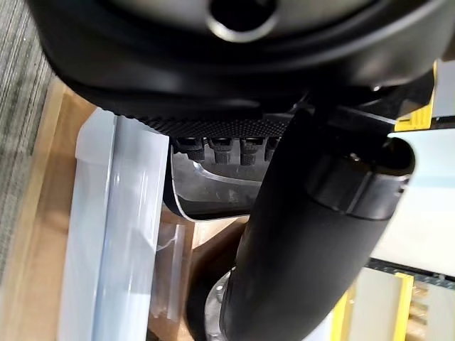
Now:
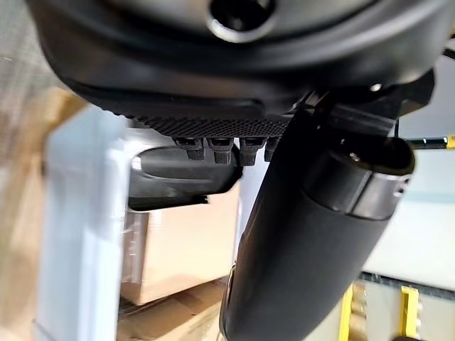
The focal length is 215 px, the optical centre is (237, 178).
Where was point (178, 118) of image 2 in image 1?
on the gripper
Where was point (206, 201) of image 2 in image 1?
hidden
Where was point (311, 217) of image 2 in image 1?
on the gripper
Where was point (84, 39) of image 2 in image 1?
on the gripper
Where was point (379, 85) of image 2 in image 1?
on the gripper
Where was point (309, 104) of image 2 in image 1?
on the gripper
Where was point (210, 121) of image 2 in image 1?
on the gripper
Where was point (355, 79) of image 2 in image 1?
on the gripper
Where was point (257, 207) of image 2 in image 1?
on the gripper
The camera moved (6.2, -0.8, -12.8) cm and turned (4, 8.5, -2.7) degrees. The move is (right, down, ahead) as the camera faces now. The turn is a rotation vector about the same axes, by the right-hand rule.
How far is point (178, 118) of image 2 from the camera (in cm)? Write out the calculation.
In image 1: it moves with the camera, so can't triangulate
Estimated depth ~ 7.3 cm
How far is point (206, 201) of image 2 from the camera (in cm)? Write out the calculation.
In image 1: hidden, so can't triangulate
Estimated depth ~ 46.1 cm
